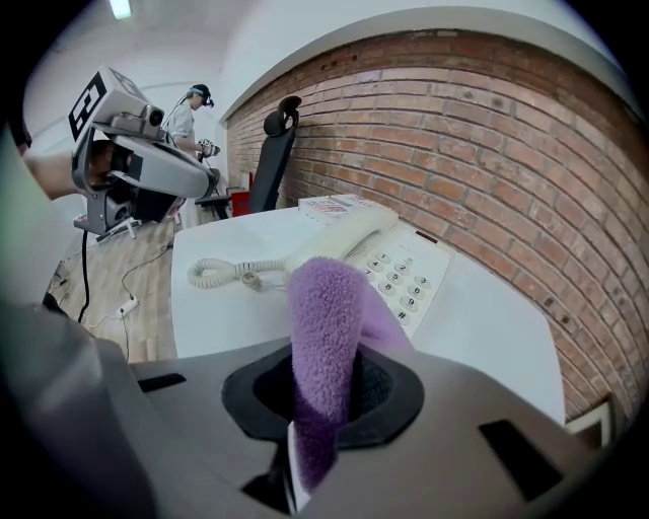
1. Report the depth value at the handset near (345, 234). Answer in a sentence.
In camera coordinates, the handset near (345, 234) has a depth of 7.0 inches.
2. depth from camera for the spot at (325, 202)
Answer in a sentence.
The depth at the spot at (325, 202) is 16.3 inches.
3. How much distance lies between the spot at (346, 315) and the handset near (345, 234), point to point? Answer in a sentence.
The estimated distance from the handset near (345, 234) to the spot at (346, 315) is 4.9 inches.
4. Would the spot at (244, 131) be more than 30 inches from the camera in this shot? True or false?
True.
5. Along the viewing direction, how far away is the spot at (346, 315)? Answer in a sentence.
The distance from the camera to the spot at (346, 315) comes out to 2.7 inches.
6. Is the camera closer to the spot at (404, 195) than to the spot at (221, 296)? True or false?
False.
7. Of the spot at (254, 203) and the spot at (436, 153), which sits deeper in the scene? Answer in a sentence.
Between the spot at (254, 203) and the spot at (436, 153), the greater distance from the camera belongs to the spot at (254, 203).
